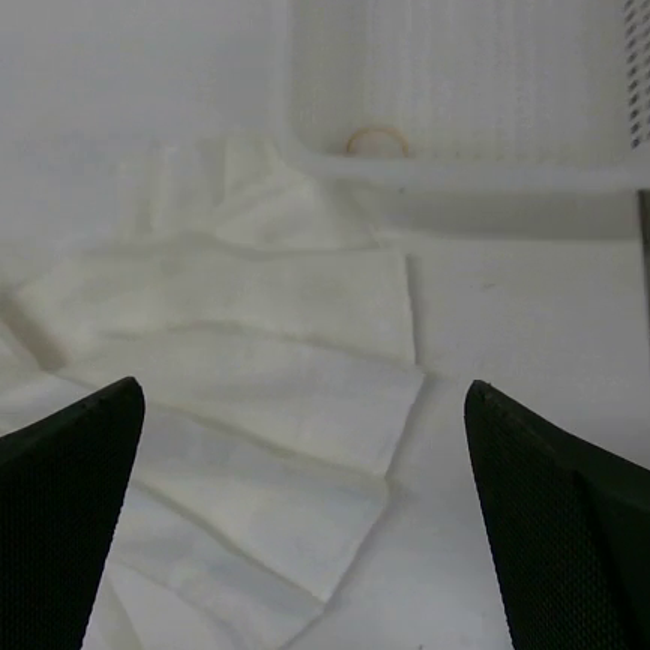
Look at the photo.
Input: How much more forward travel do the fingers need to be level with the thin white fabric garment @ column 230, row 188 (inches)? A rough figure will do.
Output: 11
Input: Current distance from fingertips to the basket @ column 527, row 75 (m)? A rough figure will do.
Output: 0.39
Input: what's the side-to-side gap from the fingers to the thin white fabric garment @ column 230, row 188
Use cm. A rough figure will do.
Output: left 7
